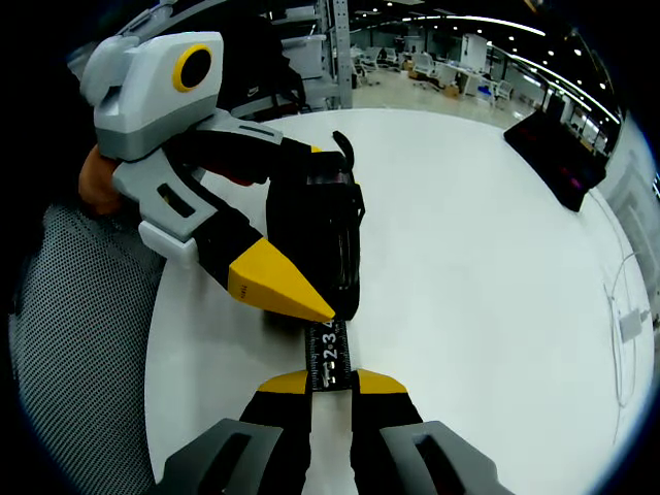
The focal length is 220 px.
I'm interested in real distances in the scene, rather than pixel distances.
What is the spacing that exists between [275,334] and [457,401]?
131 millimetres

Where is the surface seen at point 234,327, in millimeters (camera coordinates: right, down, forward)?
(-70, 47, 141)

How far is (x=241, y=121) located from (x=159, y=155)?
0.082 metres

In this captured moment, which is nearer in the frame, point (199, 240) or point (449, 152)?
point (199, 240)

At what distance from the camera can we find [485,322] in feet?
0.417

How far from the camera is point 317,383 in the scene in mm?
102

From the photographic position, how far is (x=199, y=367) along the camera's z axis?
125mm

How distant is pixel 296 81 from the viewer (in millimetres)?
732

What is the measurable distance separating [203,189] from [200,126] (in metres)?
0.079

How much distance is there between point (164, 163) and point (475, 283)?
231 millimetres

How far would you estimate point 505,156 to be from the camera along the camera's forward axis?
0.252 metres

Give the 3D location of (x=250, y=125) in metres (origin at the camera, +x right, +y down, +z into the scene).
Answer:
(-0.069, -0.115, 0.148)

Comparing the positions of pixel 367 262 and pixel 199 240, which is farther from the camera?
pixel 367 262

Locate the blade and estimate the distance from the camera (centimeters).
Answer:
(330, 351), 11.1 centimeters

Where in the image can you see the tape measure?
[326, 232]

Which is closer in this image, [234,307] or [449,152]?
[234,307]

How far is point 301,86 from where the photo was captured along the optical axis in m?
0.751

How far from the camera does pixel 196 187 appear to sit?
97 millimetres

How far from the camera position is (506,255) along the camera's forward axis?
153 mm
